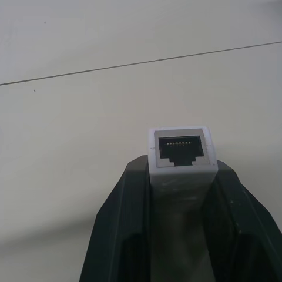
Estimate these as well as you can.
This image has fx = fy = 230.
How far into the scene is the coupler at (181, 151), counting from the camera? Its depth is about 7.1 cm.
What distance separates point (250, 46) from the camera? Approximately 15.8 cm.
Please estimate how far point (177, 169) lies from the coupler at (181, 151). About 0.6 cm, straight-line.
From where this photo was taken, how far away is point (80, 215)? 9.3 cm or so.
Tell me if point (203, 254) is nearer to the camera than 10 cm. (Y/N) Y
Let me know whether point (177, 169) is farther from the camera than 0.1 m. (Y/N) N
